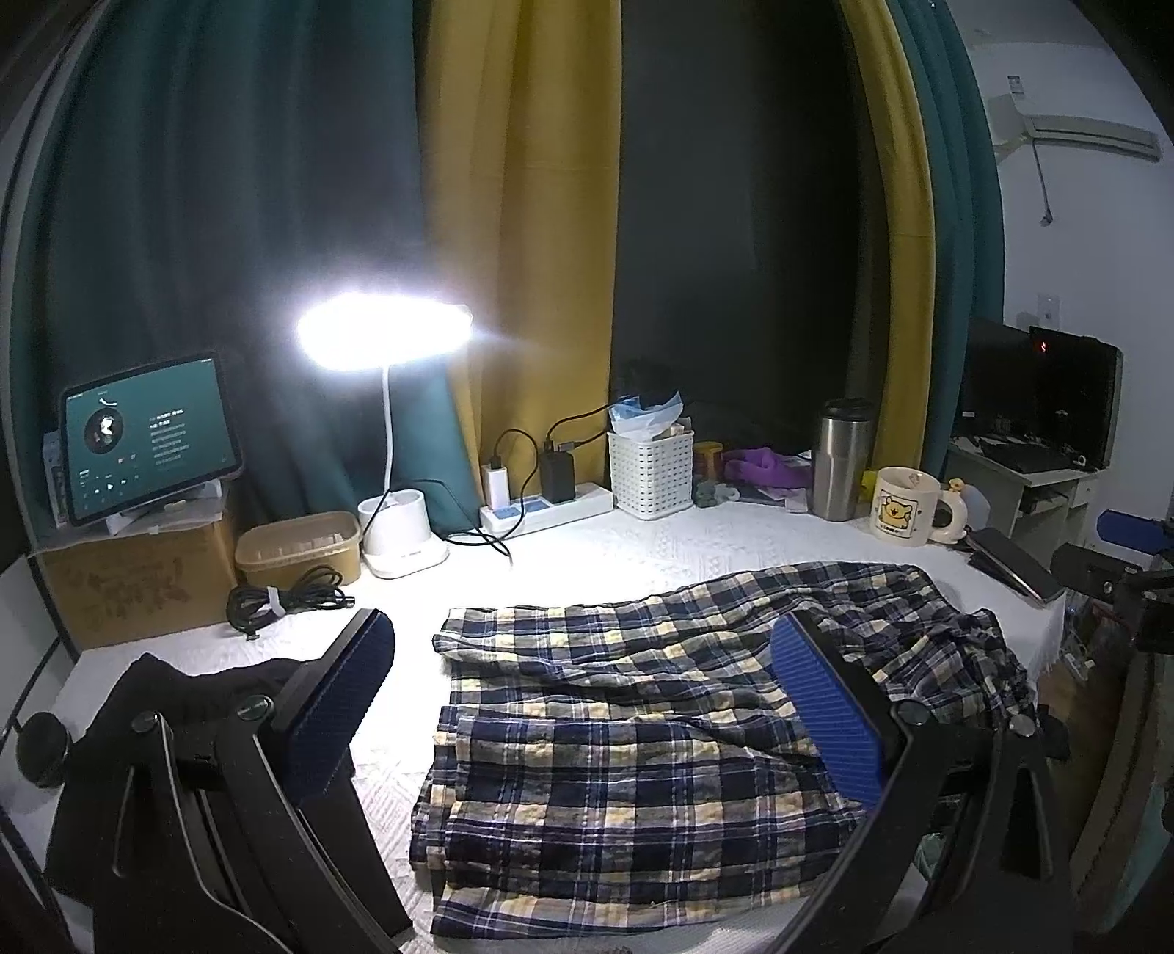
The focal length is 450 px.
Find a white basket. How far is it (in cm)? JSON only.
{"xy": [650, 472], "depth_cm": 61.0}
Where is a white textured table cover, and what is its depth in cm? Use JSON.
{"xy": [609, 558], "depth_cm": 54.0}
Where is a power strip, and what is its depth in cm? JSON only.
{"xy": [593, 501], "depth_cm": 65.6}
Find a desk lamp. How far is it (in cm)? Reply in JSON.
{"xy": [356, 329], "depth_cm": 35.7}
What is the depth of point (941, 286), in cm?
68.0
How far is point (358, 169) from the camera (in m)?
0.359
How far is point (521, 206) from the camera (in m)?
0.500
